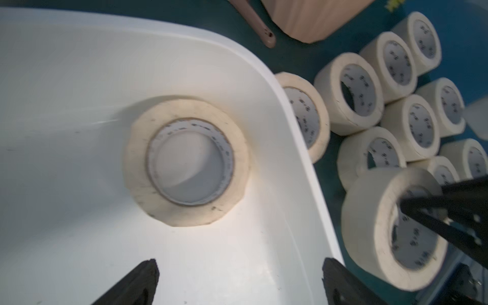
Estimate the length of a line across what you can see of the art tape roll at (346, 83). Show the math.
Actual size ≈ 10.8 cm
Edge pixels: (336, 57), (364, 129)
Apparent size = √((364 − 336)² + (129 − 57)²) = 77 px
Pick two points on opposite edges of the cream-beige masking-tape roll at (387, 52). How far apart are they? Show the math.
Actual size ≈ 11.0 cm
Edge pixels: (377, 37), (407, 95)
Apparent size = √((407 − 377)² + (95 − 37)²) = 65 px
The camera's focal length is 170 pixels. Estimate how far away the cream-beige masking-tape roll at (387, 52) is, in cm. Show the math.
Depth = focal length × actual size ÷ apparent size = 170 × 11.0 ÷ 65 = 28.8 cm
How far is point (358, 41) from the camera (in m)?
0.322
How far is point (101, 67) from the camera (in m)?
0.118
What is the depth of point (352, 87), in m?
0.297
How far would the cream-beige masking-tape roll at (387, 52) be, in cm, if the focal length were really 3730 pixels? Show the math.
Depth = focal length × actual size ÷ apparent size = 3730 × 11.0 ÷ 65 = 631.2 cm
